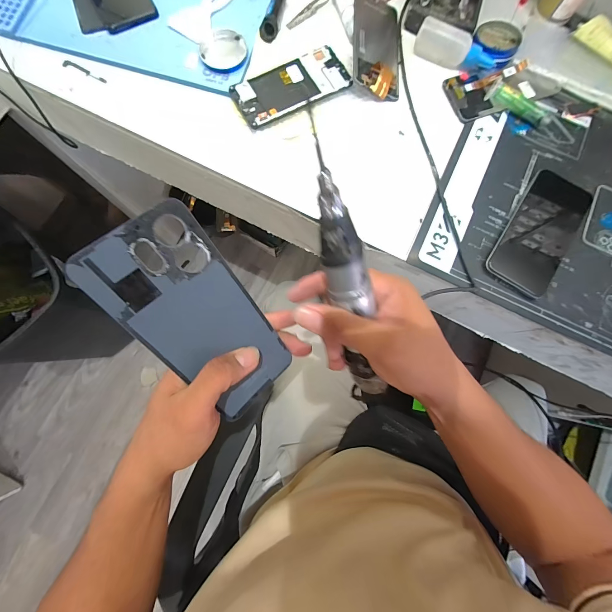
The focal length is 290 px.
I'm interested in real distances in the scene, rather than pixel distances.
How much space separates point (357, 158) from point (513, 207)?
0.209 meters

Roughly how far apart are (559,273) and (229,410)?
1.349ft

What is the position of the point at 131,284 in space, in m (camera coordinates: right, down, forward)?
(-0.104, -0.013, 0.171)

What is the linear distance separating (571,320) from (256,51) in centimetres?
52.9

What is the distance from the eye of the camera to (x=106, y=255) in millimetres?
160

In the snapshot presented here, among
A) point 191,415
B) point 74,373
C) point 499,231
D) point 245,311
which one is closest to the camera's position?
point 191,415

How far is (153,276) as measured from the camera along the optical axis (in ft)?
0.578

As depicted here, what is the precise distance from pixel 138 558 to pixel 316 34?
2.033ft

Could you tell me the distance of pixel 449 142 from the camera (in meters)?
0.384

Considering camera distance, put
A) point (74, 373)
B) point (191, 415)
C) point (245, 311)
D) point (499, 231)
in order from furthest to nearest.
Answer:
point (74, 373) > point (499, 231) > point (245, 311) > point (191, 415)

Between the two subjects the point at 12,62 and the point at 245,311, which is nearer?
the point at 245,311

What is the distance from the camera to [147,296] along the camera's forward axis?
177 mm

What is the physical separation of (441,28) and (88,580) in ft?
2.216

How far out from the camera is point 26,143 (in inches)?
27.84

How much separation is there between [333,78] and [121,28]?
29.3 centimetres

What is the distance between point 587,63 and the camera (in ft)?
1.281

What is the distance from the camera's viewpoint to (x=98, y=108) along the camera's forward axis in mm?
378

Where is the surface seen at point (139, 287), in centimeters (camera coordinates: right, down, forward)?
(-10.0, -1.1, 17.3)

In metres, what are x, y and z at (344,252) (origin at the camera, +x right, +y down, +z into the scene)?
(0.024, -0.034, 0.183)

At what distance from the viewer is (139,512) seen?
222 millimetres

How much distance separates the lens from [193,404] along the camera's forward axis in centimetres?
18.7

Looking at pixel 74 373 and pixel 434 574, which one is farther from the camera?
pixel 74 373

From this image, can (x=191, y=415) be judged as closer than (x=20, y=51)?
Yes
